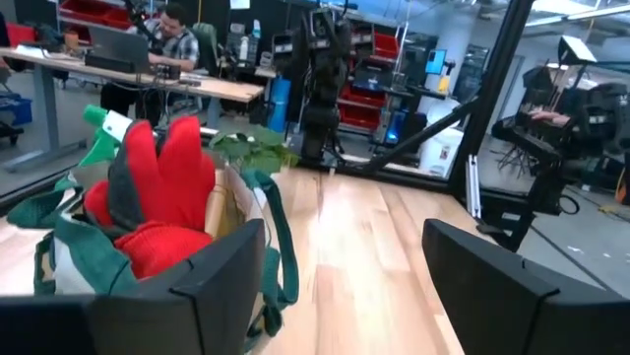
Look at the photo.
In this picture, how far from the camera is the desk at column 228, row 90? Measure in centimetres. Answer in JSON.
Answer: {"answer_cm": 217.5}
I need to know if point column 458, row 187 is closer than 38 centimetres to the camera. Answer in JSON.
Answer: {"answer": false}
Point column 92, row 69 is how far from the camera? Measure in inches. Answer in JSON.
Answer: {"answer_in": 76.1}
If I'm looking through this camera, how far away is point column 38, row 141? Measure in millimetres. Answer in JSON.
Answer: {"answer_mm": 2648}
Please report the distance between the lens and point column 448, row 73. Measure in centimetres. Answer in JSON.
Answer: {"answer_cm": 382.4}
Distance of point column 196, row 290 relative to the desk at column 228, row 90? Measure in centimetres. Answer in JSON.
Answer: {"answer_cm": 228.3}
